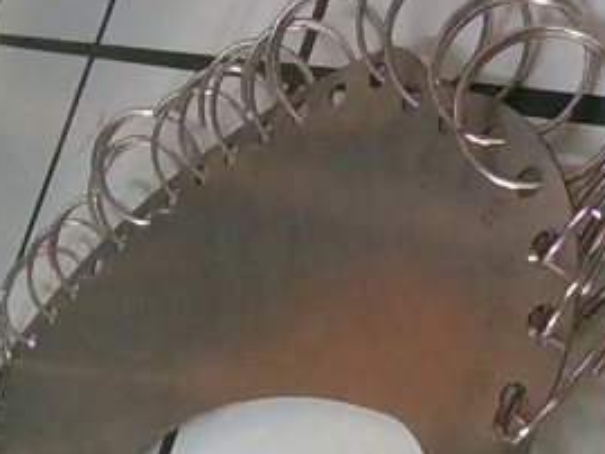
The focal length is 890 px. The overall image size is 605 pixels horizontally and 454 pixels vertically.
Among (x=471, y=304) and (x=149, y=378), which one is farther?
(x=149, y=378)

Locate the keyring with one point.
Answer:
(300, 266)

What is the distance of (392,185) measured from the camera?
13.4cm

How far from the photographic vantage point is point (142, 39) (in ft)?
0.748

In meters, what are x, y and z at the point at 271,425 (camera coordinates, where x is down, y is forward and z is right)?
(0.032, 0.146, -0.005)

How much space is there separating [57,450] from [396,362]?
99mm

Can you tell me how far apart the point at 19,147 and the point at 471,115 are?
0.605ft

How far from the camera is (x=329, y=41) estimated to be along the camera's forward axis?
6.42 inches

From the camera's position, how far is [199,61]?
20.2cm

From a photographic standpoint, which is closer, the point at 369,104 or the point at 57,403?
the point at 369,104

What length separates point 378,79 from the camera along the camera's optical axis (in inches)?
5.62

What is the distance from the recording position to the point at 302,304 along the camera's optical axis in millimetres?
144

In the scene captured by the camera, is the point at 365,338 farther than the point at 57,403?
No

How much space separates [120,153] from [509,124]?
4.76 inches

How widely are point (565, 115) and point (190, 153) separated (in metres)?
0.090

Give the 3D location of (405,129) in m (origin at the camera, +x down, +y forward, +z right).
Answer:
(-0.015, 0.135, 0.016)

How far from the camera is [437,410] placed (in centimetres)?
11.6

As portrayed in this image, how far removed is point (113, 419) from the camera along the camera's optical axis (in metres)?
0.181
